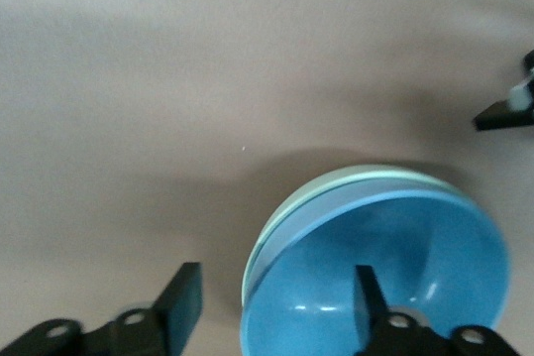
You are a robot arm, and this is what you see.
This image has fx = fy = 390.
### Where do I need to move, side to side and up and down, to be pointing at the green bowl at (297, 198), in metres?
right by 0.009 / up by 0.037

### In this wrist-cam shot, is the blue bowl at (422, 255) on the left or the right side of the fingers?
right

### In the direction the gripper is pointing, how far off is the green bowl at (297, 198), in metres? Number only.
0.023

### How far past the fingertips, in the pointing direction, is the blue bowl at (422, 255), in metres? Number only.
0.068

